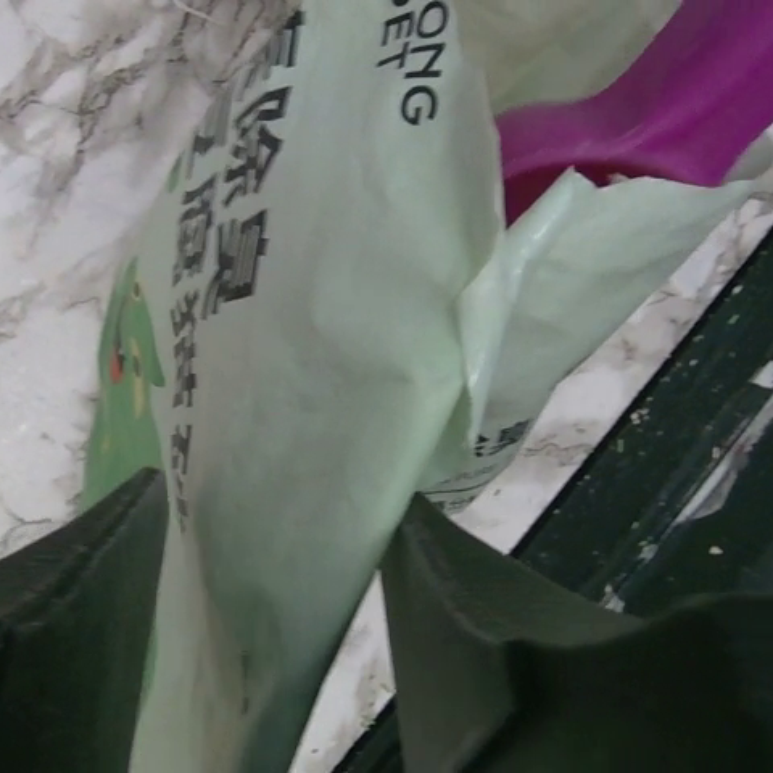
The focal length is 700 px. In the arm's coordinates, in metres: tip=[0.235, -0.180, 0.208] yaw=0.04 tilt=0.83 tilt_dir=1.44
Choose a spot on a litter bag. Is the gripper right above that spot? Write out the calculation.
Litter bag: pixel (350, 329)
Where the gripper would land: (268, 483)
Error right in the picture ≈ 0.010 m
Error up in the picture ≈ 0.032 m
Picture right, in the arm's axes = (cos(yaw), sin(yaw)) = (cos(0.04), sin(0.04)) = (0.999, 0.040)
Picture up, in the arm's axes = (-sin(yaw), cos(yaw)) = (-0.040, 0.999)
Move = error right * picture right + error up * picture up = 0.010 * (0.999, 0.040) + 0.032 * (-0.040, 0.999) = (0.009, 0.032) m
Target = tip + move = (0.235, -0.180) + (0.009, 0.032) = (0.244, -0.148) m
Length of the move = sqrt(0.009^2 + 0.032^2) = 0.033 m
Lined up (within 0.02 m)? 0.033 >= 0.02, so no
